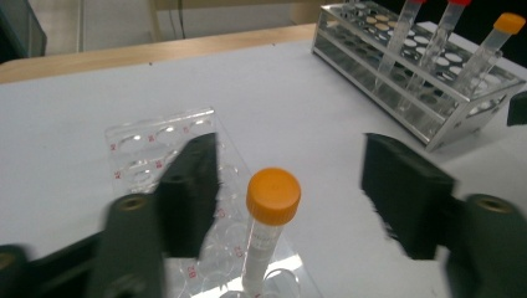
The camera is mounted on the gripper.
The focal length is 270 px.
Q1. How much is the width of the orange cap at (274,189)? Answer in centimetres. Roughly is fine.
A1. 2 centimetres

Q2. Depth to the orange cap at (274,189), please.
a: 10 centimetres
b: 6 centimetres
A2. a

